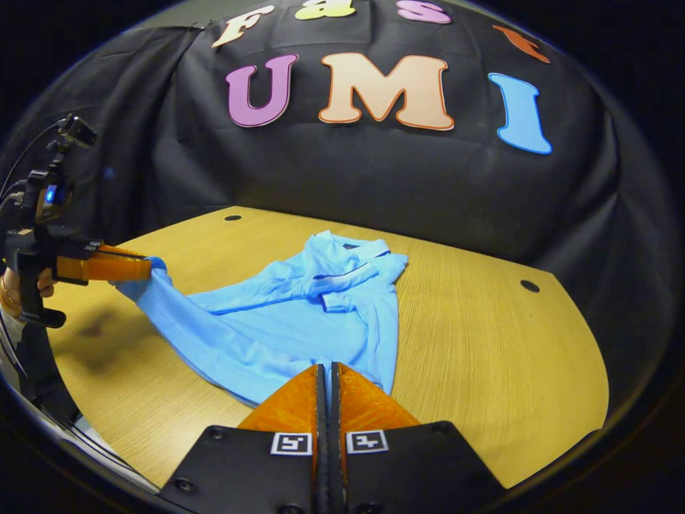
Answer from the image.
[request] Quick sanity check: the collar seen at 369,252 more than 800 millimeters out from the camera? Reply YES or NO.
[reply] NO.
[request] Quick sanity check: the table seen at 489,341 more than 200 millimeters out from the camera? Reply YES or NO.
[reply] YES.
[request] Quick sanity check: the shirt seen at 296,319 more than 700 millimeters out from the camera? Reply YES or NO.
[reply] NO.
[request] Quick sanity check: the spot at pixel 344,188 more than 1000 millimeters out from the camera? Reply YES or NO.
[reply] NO.
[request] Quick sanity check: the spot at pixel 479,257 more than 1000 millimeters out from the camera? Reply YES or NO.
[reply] NO.
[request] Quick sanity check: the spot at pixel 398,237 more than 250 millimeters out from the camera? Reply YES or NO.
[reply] YES.
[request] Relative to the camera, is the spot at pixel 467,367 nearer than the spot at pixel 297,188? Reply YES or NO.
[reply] YES.
